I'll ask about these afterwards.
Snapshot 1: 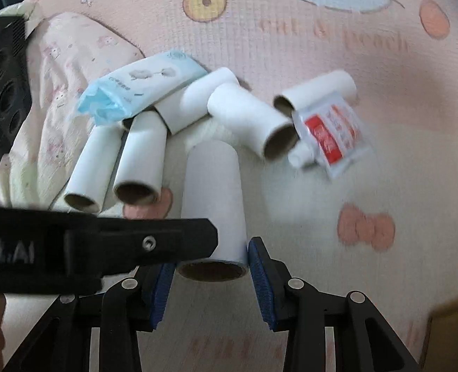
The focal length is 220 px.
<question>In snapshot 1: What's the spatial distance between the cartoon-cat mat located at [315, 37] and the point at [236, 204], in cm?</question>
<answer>26.0 cm</answer>
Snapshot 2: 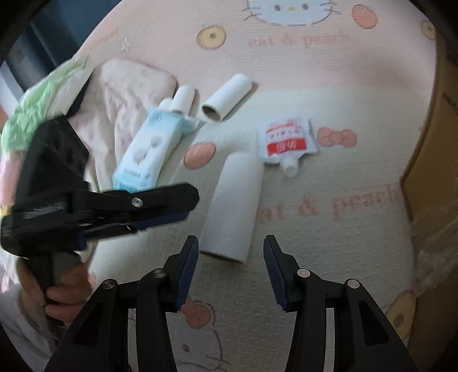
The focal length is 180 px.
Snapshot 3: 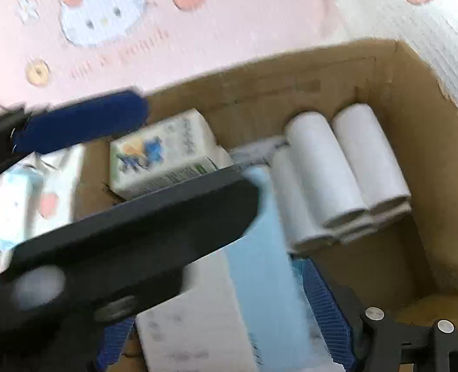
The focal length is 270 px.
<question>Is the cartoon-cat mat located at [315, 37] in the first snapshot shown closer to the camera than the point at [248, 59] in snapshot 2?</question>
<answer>Yes</answer>
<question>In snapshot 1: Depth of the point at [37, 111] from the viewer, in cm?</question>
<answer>22.3 cm</answer>
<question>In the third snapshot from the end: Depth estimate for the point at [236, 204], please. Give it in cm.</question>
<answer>13.3 cm</answer>
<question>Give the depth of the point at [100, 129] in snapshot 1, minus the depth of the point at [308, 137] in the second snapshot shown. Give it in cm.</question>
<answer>3.3 cm</answer>
